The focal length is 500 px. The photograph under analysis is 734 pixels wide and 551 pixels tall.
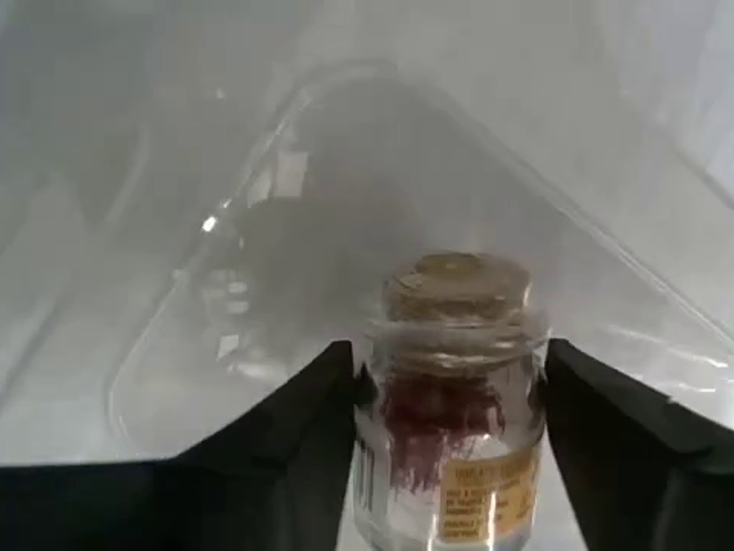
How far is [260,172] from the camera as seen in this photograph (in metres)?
0.114

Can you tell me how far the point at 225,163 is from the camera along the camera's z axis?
11.3 centimetres

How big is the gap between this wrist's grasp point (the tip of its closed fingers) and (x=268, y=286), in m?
0.047

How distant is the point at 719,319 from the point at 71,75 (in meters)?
0.168

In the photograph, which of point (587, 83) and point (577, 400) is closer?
point (577, 400)

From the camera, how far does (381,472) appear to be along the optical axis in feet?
0.295

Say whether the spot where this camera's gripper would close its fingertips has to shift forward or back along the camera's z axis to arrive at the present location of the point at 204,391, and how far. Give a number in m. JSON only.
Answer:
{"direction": "forward", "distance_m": 0.019}

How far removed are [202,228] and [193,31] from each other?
4.1cm

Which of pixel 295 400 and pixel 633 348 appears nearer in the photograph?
pixel 295 400

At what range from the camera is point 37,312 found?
0.120m

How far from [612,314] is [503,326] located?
5.4 centimetres

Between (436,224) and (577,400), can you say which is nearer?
(577,400)

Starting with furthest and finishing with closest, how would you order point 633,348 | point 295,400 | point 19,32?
1. point 633,348
2. point 19,32
3. point 295,400

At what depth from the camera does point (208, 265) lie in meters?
0.119

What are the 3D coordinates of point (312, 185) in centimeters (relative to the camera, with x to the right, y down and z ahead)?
(-1.2, -2.0, 11.5)

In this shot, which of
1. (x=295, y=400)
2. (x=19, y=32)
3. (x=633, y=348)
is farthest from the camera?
(x=633, y=348)

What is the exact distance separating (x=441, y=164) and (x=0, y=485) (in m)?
0.098

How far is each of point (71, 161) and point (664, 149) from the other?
0.448ft

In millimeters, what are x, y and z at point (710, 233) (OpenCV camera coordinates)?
(90, -11, 122)

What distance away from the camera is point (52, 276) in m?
0.118

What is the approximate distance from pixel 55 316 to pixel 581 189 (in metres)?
0.128

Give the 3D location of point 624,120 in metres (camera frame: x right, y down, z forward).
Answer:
(0.062, -0.037, 0.114)

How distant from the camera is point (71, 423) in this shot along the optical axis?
0.419ft

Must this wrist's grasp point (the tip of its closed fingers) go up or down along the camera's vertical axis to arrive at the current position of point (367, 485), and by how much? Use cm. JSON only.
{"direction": "down", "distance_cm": 2.0}

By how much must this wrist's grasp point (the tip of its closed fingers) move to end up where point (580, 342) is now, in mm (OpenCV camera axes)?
(37, -1, 20)

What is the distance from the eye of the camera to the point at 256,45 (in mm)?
107

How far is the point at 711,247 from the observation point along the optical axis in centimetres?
12.3
